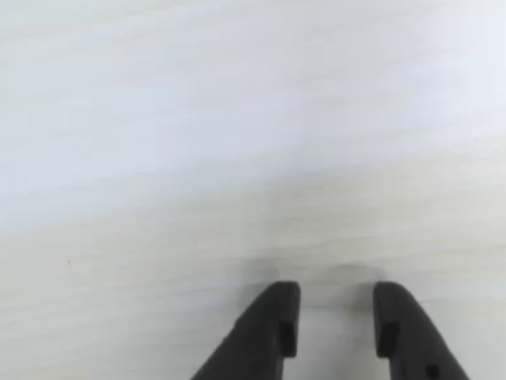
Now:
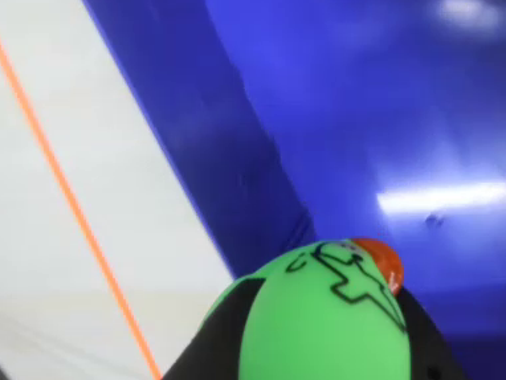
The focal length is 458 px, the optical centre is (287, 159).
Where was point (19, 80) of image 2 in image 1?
out of view
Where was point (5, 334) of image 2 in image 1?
out of view
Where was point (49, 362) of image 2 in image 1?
out of view
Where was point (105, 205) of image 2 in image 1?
out of view
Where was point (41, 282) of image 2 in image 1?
out of view
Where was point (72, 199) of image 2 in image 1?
out of view
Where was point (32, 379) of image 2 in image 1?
out of view
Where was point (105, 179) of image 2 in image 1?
out of view
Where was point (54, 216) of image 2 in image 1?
out of view
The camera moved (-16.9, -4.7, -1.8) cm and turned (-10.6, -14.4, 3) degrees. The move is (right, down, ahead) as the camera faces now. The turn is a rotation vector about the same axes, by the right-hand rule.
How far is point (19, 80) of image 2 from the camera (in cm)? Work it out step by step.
Match in image 1: out of view, so can't triangulate
Estimated depth ≈ 25.2 cm
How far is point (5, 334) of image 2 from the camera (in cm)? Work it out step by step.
Match in image 1: out of view, so can't triangulate
Estimated depth ≈ 30.6 cm
